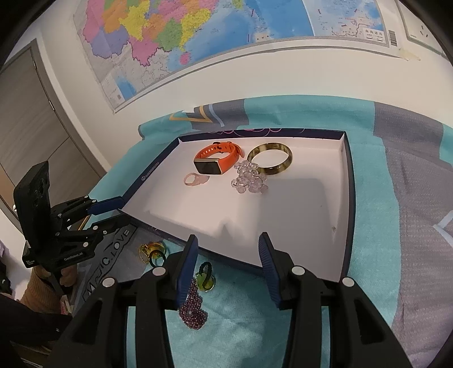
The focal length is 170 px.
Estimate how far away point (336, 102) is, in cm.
22.1
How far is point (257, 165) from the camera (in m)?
0.203
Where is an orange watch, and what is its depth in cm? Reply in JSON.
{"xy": [206, 165], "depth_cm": 23.6}
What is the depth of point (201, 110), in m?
0.378
